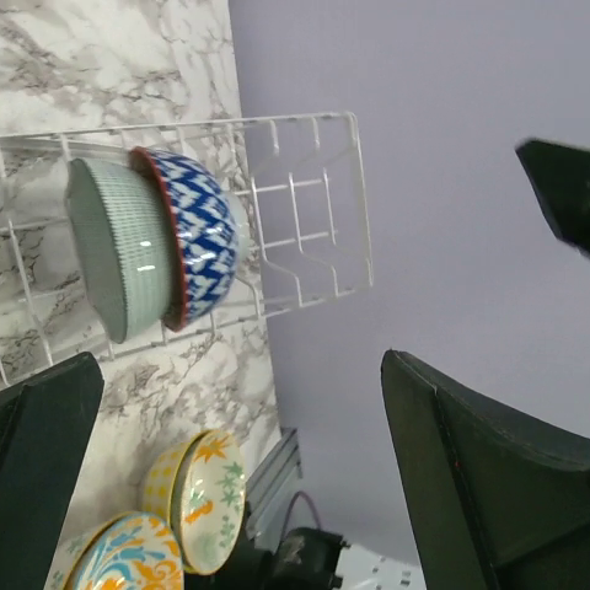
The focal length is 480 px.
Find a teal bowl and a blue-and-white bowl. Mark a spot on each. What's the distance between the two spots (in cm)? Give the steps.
Teal bowl: pixel (124, 240), depth ≈ 24.4 cm
Blue-and-white bowl: pixel (200, 215), depth ≈ 26.2 cm
Offset across the image ≈ 4.0 cm
Depth offset = 26.2 − 24.4 = 1.8 cm
Straight-line distance = √(offset across the image² + depth offset²) = √(4.0² + 1.8²) = 4.4 cm
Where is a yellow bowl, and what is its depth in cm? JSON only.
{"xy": [159, 479], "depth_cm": 40.6}
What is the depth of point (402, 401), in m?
0.129
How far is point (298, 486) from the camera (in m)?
0.825
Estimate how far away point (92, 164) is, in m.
0.262
